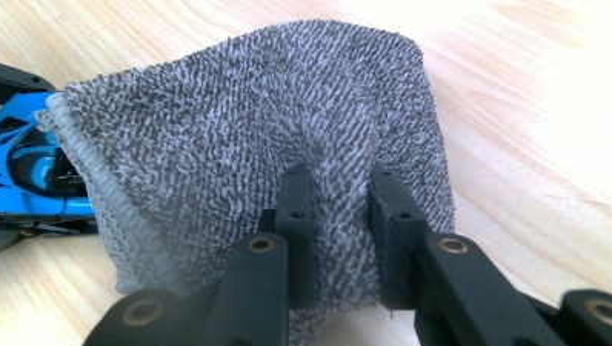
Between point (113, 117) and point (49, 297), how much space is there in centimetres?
9.9

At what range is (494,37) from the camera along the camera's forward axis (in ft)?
0.620

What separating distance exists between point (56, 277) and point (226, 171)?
0.112 meters

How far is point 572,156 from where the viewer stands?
0.516 ft

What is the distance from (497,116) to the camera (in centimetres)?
16.8

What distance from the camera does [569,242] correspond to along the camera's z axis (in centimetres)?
14.1

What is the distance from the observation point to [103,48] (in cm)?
19.7

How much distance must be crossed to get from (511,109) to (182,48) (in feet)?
0.600

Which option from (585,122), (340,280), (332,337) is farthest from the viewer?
(585,122)

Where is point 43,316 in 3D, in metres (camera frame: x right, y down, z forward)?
(-0.108, 0.059, 0.137)

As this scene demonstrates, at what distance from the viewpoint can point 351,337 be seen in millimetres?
129

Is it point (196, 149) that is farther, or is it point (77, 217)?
point (77, 217)

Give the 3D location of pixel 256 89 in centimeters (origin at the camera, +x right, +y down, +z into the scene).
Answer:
(-1.5, -2.4, 9.8)

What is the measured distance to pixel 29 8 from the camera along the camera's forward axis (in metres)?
0.214

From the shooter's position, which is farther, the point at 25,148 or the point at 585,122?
the point at 585,122

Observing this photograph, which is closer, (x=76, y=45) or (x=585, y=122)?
(x=585, y=122)

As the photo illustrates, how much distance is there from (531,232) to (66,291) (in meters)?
0.200

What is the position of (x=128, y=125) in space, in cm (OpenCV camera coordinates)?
(-4.9, -1.3, 9.1)

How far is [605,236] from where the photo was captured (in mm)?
142

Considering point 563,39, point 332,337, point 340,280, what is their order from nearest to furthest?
point 340,280 < point 332,337 < point 563,39

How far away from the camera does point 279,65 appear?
0.326 feet

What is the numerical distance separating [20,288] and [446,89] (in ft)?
0.718
